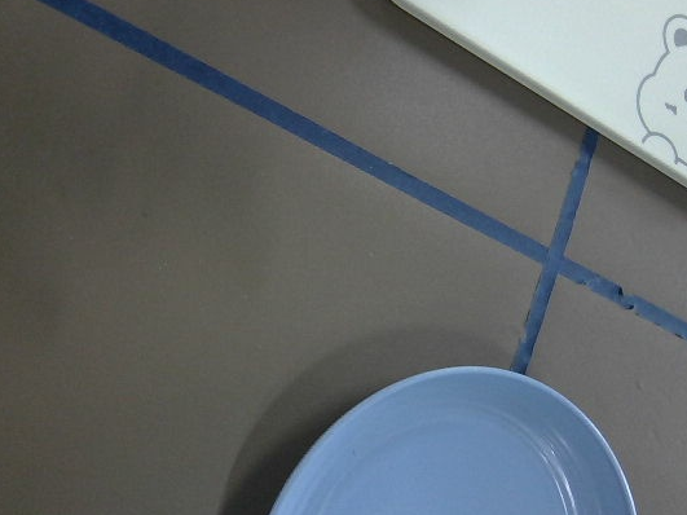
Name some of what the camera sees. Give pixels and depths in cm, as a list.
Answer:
- plate [453,480]: 29.2 cm

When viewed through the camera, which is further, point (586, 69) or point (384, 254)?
point (586, 69)

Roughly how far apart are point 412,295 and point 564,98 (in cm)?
13.6

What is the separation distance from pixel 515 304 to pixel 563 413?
2.27 inches

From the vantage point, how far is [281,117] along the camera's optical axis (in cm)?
27.4

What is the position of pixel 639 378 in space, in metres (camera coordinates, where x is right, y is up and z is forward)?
(0.166, -0.068, 0.342)

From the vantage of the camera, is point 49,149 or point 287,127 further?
point 287,127

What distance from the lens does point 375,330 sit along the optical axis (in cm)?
28.5

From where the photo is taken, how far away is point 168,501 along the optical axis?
9.69 inches

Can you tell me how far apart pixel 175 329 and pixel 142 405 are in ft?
0.11

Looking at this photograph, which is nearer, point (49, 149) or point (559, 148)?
point (49, 149)

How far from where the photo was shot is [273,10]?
276 millimetres

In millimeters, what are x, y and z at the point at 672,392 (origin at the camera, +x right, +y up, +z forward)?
(188, -78, 350)

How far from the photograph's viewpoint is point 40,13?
24.0cm

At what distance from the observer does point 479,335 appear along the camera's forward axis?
0.31 m

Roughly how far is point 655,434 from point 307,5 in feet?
0.97

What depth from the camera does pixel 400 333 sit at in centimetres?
29.0

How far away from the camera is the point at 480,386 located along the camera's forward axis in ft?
0.93
